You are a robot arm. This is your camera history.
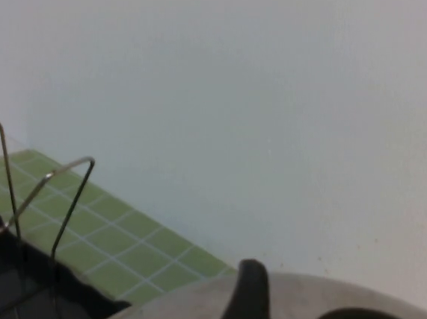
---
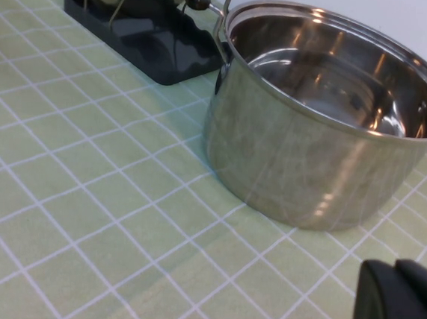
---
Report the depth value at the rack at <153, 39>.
about 57.3 cm
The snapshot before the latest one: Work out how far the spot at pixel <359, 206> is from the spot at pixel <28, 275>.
about 29.7 cm
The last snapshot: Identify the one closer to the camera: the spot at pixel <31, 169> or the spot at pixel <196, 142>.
the spot at pixel <31, 169>
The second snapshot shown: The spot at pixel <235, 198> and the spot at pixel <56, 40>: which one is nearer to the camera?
the spot at pixel <235, 198>
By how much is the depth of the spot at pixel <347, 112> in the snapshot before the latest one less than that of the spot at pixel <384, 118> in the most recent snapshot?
12.9 cm
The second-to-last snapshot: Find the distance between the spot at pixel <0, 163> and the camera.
about 56.4 cm
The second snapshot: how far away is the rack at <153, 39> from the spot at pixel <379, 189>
about 33.4 cm
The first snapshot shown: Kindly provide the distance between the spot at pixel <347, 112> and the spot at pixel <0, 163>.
about 42.3 cm
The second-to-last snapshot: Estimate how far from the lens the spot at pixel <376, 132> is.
about 35.2 cm
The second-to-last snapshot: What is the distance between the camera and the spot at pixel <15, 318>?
about 36.3 cm
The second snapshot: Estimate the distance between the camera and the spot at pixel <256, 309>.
about 34.2 cm
